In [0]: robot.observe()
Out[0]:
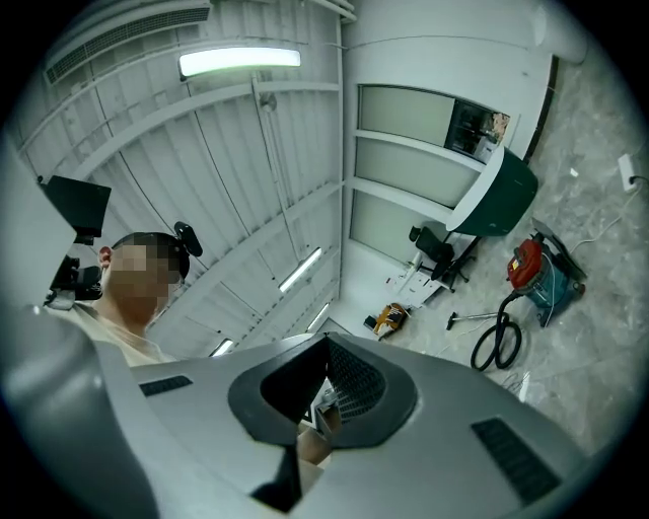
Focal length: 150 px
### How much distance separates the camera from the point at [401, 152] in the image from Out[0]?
2.06 metres

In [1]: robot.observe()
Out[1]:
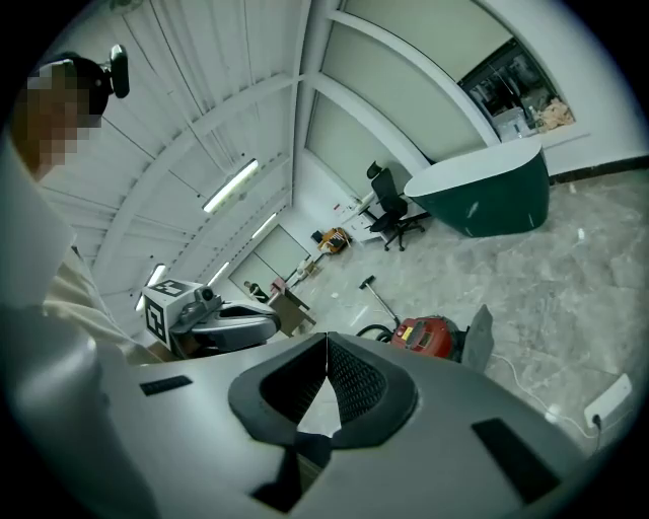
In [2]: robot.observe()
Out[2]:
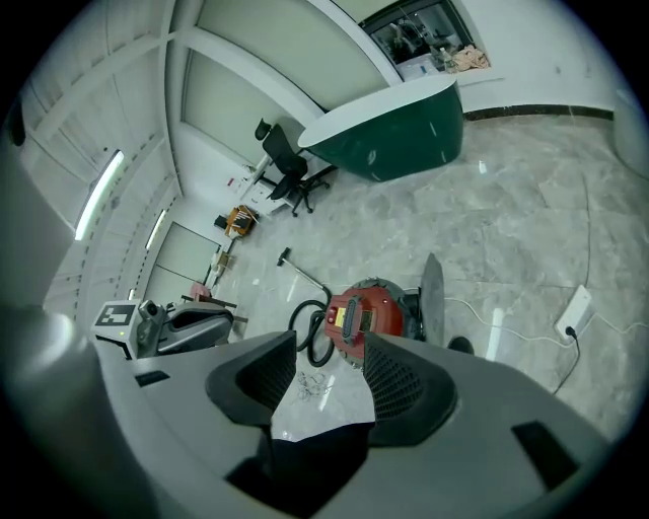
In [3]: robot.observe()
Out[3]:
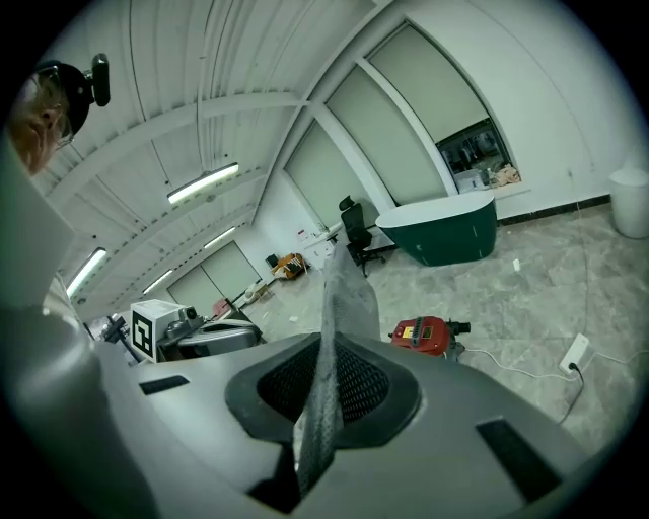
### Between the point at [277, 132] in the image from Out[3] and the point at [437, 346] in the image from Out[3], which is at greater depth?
the point at [277, 132] in the image from Out[3]

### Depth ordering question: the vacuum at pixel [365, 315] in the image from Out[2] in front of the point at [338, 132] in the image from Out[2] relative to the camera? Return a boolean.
true

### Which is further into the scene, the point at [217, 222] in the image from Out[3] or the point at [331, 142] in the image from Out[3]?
the point at [217, 222] in the image from Out[3]

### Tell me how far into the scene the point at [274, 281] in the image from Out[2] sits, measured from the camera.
1.86 metres

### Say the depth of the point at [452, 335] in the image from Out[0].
1.49 metres

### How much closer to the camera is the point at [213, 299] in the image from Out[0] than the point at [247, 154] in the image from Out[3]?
0.42 metres

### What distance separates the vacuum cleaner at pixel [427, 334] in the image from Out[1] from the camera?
0.50 metres

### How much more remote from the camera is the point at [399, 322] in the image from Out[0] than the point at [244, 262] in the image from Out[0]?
2.03 metres

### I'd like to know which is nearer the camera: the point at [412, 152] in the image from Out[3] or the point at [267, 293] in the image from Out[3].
the point at [412, 152] in the image from Out[3]

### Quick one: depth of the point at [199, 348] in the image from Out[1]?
0.15 metres

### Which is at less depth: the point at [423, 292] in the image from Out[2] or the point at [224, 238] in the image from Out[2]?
the point at [423, 292] in the image from Out[2]

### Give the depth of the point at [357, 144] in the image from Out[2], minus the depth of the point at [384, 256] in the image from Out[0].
-2.99 metres

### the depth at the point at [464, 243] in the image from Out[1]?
1.13 metres

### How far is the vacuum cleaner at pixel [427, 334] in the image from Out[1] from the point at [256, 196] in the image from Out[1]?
4.56 metres

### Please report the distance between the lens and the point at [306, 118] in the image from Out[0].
1.72 metres

